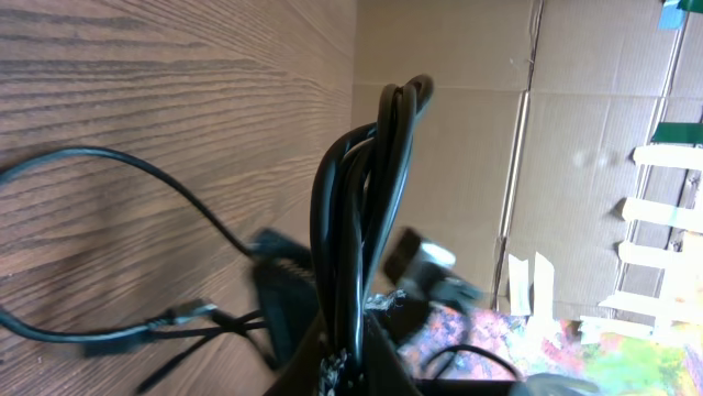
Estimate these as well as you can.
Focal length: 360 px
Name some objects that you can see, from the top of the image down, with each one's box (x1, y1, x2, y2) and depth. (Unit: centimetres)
1. cardboard sheet: [353, 0, 703, 321], 89.8 cm
2. black cable: [310, 75, 433, 371], 8.9 cm
3. colorful patterned cloth: [401, 308, 703, 396], 101.1 cm

